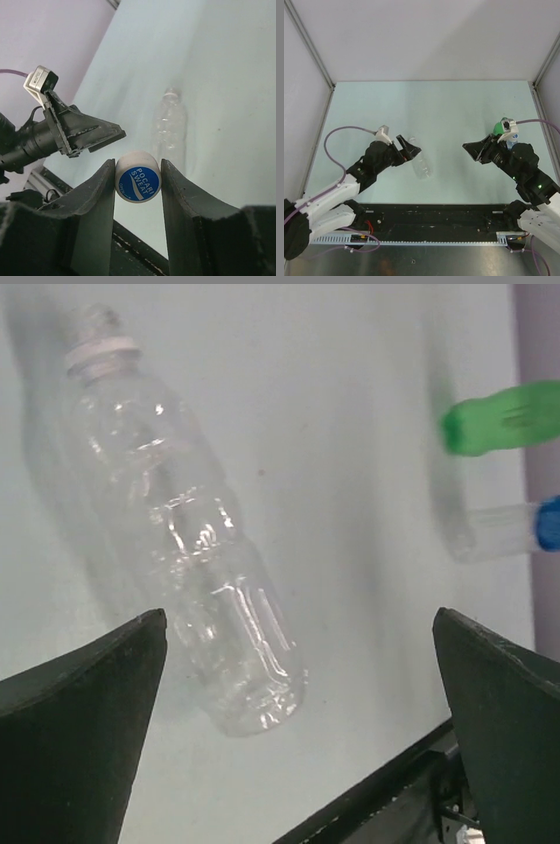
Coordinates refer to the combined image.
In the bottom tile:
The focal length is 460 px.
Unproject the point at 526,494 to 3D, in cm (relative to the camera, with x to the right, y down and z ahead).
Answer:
(40.6, -11.4, 72.5)

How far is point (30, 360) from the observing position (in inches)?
8.47

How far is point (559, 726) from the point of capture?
7.4 cm

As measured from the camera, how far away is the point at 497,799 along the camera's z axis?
0.098 m

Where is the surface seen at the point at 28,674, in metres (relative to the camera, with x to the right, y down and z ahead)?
(-0.052, 0.023, 0.097)

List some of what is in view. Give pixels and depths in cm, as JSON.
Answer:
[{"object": "green bottle", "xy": [529, 413], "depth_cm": 41.9}]

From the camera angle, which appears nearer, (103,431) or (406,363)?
(103,431)

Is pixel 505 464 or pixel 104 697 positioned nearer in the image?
pixel 104 697

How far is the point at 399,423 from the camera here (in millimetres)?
432

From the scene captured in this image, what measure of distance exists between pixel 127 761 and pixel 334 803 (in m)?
0.275

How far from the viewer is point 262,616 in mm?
305

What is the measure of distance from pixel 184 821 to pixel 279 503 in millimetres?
205

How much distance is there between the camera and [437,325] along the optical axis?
19.55 inches

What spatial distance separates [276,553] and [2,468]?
167 millimetres

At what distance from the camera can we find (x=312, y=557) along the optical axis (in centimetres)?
34.0

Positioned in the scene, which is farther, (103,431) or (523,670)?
(103,431)

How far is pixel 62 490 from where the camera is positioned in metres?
0.222

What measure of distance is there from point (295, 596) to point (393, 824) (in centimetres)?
23.5
